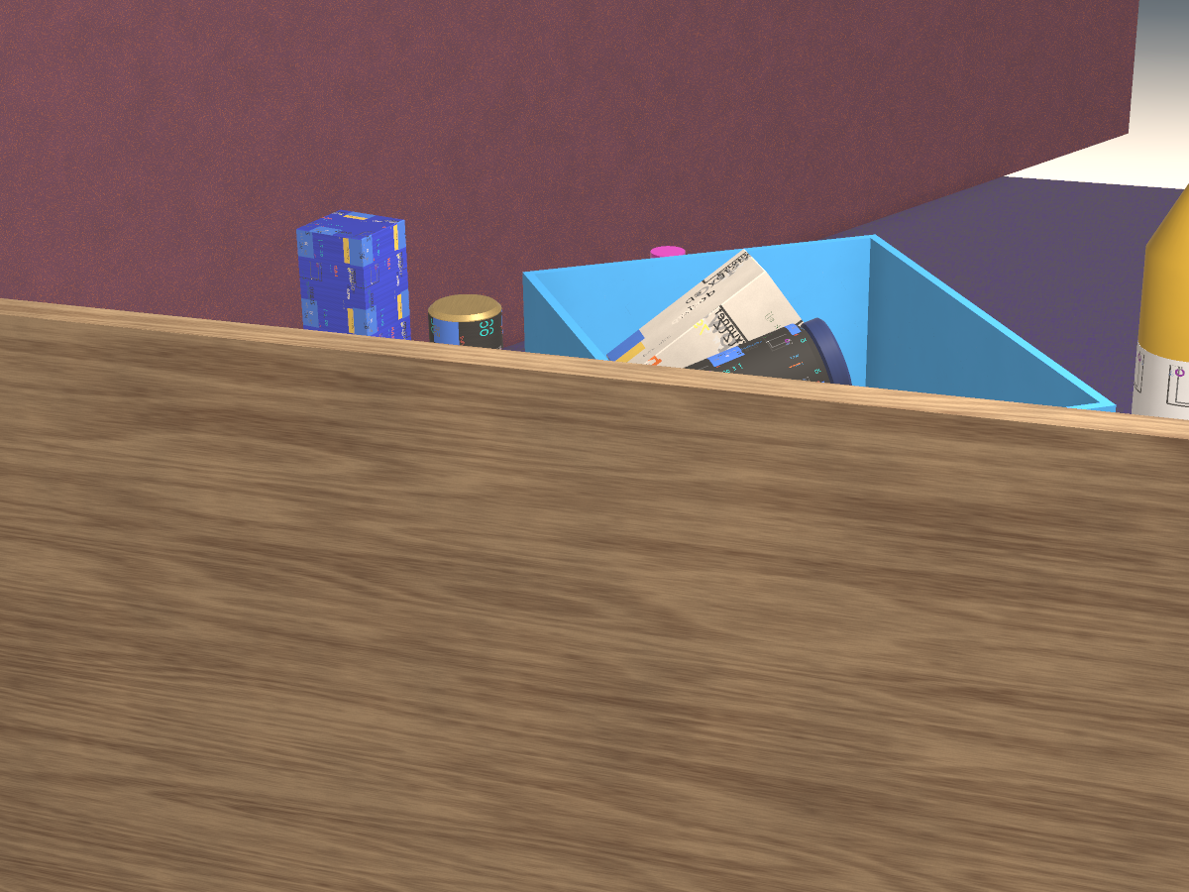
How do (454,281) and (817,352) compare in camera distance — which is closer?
(817,352)

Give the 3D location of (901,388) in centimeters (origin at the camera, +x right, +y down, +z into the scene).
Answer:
(24.8, -4.7, 174.0)

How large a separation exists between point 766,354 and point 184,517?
24.13 inches

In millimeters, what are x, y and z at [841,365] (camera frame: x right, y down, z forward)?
(174, -57, 1513)

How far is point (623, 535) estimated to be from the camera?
92.1 cm

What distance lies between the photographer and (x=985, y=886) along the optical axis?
36.57 inches

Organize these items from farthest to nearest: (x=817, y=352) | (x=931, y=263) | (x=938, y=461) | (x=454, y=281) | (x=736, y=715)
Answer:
(x=931, y=263) > (x=454, y=281) > (x=817, y=352) > (x=736, y=715) > (x=938, y=461)

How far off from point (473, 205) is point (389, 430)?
376.0 cm

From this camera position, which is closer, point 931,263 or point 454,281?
point 454,281

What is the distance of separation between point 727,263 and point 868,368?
0.24 m

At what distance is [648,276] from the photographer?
67.68 inches

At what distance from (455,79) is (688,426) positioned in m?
3.73

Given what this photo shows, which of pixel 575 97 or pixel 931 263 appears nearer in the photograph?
pixel 575 97

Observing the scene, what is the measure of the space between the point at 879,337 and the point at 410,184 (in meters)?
2.85

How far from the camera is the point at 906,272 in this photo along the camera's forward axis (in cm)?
170.2

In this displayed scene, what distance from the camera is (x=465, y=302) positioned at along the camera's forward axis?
1930mm

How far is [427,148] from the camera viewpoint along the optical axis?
14.845 ft

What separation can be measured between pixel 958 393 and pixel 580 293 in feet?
1.01

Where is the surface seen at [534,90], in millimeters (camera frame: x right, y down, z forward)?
(-131, -775, 4698)

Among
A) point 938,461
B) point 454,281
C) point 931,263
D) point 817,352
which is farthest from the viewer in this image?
point 931,263

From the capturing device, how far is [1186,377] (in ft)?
5.49

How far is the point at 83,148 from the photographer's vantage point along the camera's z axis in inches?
155.07

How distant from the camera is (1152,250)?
1.67 metres
